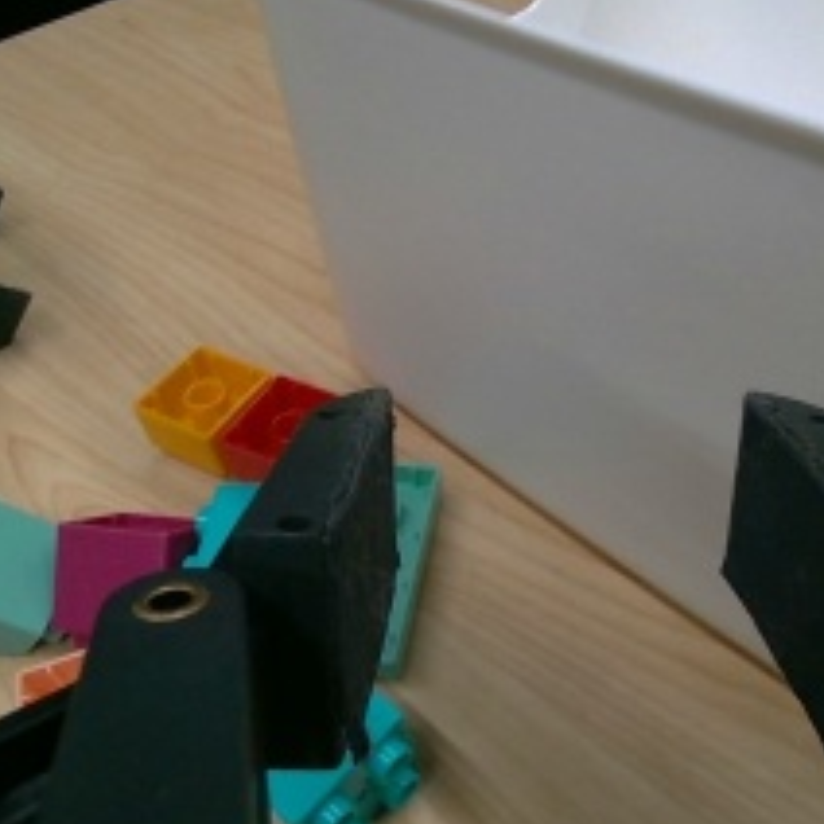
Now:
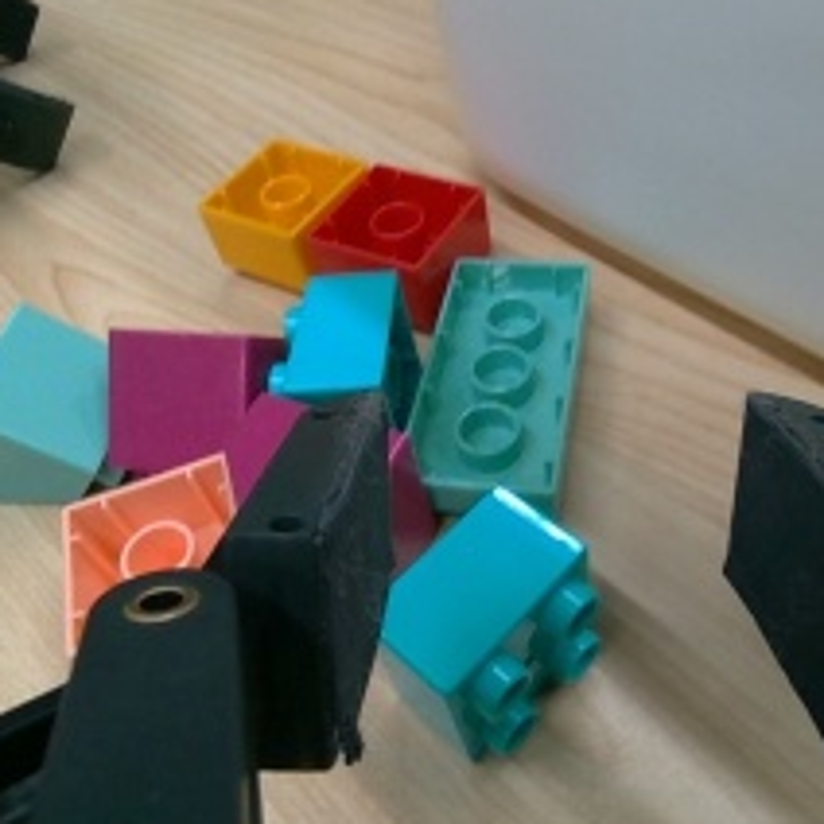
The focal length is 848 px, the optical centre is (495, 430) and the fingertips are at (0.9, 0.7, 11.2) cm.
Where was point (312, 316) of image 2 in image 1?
[218, 515]
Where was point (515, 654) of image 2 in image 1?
[348, 793]
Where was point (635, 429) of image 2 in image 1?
[467, 601]
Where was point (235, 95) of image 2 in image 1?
[170, 280]
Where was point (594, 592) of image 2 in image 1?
[408, 746]
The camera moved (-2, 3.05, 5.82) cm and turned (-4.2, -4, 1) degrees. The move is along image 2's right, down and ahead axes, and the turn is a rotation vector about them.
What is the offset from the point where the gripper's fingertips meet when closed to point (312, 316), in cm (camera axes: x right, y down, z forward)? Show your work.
In image 1: (218, 515)
Lens distortion: small
Corrected for the turn = (218, 515) rotated by (4.2, 4, -1) degrees = (284, 456)
Parallax in y = 456 − 316 = 140 px
Pixels from centre = 456 − 430 = 26 px
Depth = (focal length × move down − pixels from centre × move ahead) / parallax = (848 × 3.05 − 26 × 5.82) / 140 = (2586.4 − 151.32) / 140 = 2435.08 / 140 = 17.4 cm
Right of the camera = (x − centre x) × depth / focal length = (312 − 495) × 17.4 / 848 = -3.8 cm
Down from the camera = (y − centre y) × depth / focal length = (316 − 430) × 17.4 / 848 = -2.3 cm
From the fingertips = (right, down, depth) − fingertips = (-3.8, -2.3, 17.4) − (0.9, 0.7, 11.2) = (-4.7, -3.0, 6.2) cm
Would closing now pinch that exact spot? no
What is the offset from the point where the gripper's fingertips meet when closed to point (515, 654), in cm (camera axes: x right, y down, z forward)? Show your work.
In image 1: (348, 793)
Lens distortion: small
Corrected for the turn = (348, 793) rotated by (4.2, 4, -1) degrees = (417, 721)
Parallax in x = 417 − 515 = -98 px
Pixels from centre = 417 − 495 = -78 px
Depth = (focal length × move right − pixels from centre × move ahead) / parallax = (848 × (-2) − (-78) × 5.82) / (-98) = (-1696 − (-453.96)) / (-98) = -1242.04 / (-98) = 12.7 cm
Right of the camera = (x − centre x) × depth / focal length = (515 − 495) × 12.7 / 848 = 0.3 cm
Down from the camera = (y − centre y) × depth / focal length = (654 − 430) × 12.7 / 848 = 3.4 cm
From the fingertips = (right, down, depth) − fingertips = (0.3, 3.4, 12.7) − (0.9, 0.7, 11.2) = (-0.6, 2.7, 1.5) cm
Would closing now pinch that exact spot? no
